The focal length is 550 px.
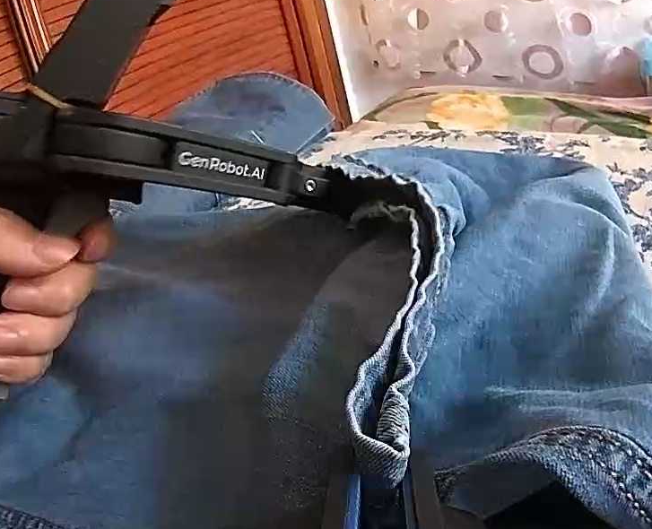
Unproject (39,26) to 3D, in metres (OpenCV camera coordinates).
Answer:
(-0.497, -0.420, 0.831)

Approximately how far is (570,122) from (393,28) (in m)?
1.273

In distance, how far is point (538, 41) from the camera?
1.944 meters

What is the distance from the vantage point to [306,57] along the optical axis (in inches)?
57.14

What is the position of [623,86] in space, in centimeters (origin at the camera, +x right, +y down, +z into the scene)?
(107.6, -69.2, 183.1)

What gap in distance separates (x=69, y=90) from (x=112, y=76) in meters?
0.016

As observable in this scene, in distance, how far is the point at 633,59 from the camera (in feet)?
5.790

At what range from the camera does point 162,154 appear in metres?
0.187

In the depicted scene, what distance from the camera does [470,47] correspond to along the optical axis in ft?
6.943

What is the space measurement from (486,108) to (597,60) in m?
0.853

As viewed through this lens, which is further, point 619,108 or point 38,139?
point 619,108

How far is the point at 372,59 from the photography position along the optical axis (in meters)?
2.384

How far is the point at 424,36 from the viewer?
2.192 metres

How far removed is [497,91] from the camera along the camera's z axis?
145.5 cm

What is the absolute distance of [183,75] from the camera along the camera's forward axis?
1.133 meters

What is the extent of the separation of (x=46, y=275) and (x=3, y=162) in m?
0.046

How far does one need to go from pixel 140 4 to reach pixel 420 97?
55.85 inches

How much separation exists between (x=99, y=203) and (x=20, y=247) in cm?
3.4

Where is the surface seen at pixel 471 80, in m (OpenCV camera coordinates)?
(0.573, -0.762, 2.186)
